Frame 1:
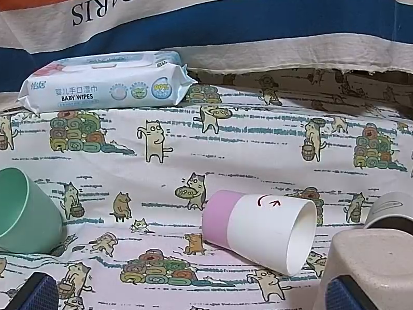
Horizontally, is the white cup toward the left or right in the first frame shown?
Right
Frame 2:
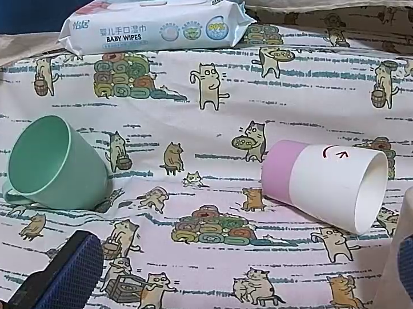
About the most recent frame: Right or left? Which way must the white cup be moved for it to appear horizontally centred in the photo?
Left
